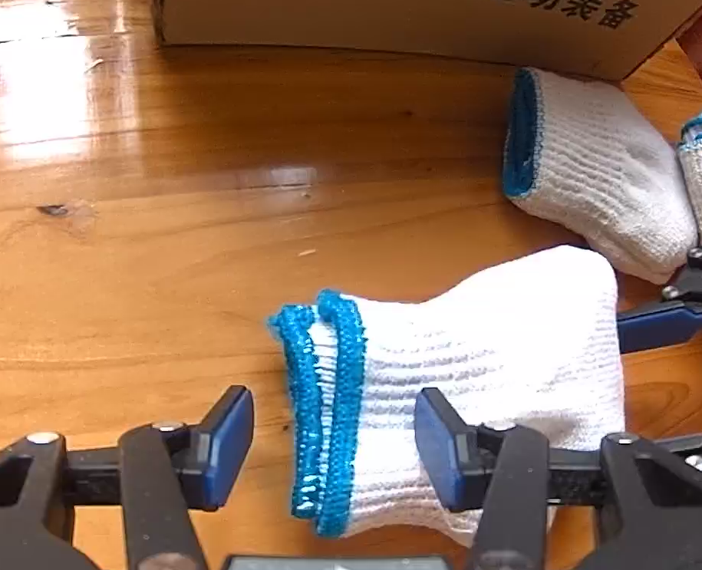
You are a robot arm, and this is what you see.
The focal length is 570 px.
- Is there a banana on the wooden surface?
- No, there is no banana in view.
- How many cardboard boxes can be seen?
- One cardboard box can be seen.
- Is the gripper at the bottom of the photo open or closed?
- It is open.
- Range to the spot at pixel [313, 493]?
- 5.7 inches
